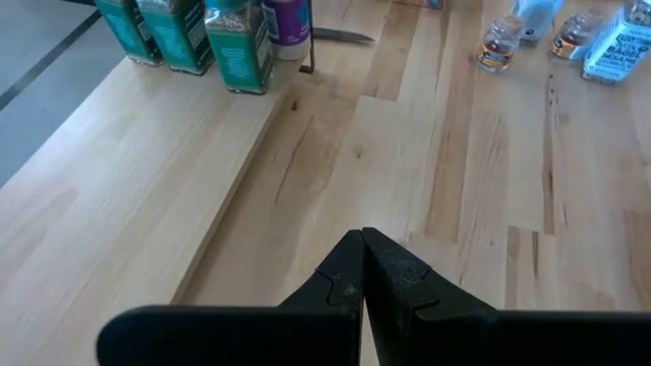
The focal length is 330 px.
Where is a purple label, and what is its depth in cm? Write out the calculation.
Position in the image: (290, 23)
Edges: (267, 22), (308, 22)
Span in the image = 308 - 267 = 41 px
Real span ~ 4.2 cm
Distance from the camera = focal length * real span / span in the image = 330 * 4.2 / 41 = 33.8 cm
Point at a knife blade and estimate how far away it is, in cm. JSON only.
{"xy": [323, 34], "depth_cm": 45.4}
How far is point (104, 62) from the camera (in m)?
1.66
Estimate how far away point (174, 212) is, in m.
0.27
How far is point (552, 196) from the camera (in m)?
0.32
